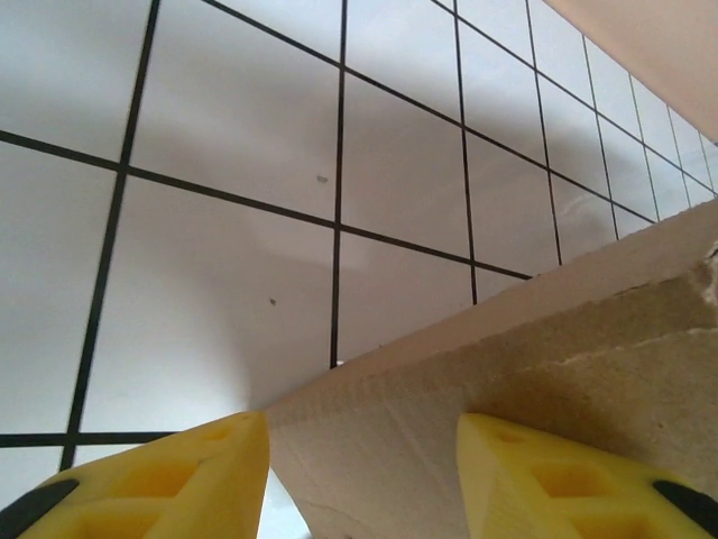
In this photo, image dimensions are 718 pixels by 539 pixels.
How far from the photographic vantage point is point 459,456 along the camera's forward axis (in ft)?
0.307

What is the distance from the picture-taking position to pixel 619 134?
1.522ft

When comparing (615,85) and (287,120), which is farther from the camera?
(615,85)

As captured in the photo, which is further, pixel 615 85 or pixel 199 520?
pixel 615 85

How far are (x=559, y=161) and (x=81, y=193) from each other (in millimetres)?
353

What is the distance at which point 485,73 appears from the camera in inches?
13.48

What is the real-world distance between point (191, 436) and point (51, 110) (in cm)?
15.0

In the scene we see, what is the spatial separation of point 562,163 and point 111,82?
13.44 inches

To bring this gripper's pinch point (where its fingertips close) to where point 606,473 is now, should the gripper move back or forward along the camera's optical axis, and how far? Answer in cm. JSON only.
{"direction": "back", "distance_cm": 2.7}

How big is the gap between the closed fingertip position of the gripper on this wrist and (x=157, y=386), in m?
0.102

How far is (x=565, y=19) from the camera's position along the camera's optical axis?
461 mm

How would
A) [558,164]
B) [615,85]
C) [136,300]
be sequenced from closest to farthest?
[136,300] → [558,164] → [615,85]

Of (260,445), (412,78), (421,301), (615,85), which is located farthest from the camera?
(615,85)

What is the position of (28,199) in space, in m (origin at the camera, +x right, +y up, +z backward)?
(-0.115, 0.025, -0.154)

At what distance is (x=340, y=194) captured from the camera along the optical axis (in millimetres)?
233

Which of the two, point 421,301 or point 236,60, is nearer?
point 236,60

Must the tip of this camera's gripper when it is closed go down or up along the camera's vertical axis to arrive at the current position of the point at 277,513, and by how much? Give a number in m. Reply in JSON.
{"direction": "down", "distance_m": 0.062}

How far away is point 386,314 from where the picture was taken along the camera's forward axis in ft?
0.757

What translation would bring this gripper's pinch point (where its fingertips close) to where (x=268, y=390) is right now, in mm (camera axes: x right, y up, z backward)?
(-38, -15, -92)

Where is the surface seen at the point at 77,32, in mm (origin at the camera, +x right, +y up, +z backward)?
(-112, 96, -176)

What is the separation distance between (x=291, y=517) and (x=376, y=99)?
0.735 ft

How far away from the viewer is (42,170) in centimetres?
15.8

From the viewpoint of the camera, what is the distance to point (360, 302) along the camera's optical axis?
22.3 cm

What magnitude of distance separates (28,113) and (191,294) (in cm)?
8.7

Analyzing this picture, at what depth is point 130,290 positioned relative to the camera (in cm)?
16.5

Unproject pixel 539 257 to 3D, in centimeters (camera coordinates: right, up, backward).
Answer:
(13.3, 1.1, -32.4)
